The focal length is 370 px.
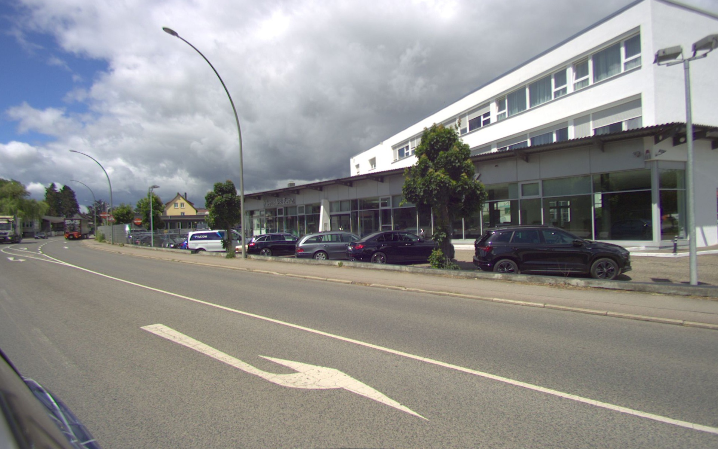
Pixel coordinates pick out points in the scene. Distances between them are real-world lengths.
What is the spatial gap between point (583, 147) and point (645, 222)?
4327 mm

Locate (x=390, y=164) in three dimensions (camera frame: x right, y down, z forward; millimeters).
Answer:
(4058, -6167, 40479)

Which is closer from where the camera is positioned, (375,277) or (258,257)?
(375,277)

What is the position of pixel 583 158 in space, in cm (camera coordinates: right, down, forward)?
(1131, -312, 1838)

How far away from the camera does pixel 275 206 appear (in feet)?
126

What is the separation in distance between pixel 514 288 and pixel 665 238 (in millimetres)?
12913

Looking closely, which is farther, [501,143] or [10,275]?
[501,143]

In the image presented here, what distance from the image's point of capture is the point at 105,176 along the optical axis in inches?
1618

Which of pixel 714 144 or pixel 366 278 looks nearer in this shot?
pixel 366 278

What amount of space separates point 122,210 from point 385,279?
55.0 meters

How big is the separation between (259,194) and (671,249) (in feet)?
106

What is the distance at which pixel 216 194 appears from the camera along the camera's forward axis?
24529 millimetres

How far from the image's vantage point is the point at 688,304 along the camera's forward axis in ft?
21.9

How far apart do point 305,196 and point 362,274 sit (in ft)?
77.8

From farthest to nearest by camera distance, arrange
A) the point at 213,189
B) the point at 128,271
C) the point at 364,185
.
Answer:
the point at 364,185 > the point at 213,189 > the point at 128,271

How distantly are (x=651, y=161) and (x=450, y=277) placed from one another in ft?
42.0

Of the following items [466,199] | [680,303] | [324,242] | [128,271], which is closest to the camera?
[680,303]

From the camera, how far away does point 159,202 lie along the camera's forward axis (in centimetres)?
3727

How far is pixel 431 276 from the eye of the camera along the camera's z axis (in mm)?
10777

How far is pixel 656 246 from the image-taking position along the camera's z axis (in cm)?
1647

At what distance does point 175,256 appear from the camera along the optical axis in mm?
22295

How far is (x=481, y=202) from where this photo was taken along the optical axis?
1285 cm

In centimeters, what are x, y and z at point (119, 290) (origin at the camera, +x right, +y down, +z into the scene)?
(-598, 166, 954)
